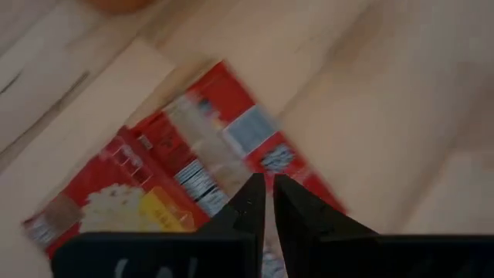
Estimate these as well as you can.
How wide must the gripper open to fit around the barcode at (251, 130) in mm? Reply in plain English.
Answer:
Looks like 40mm.
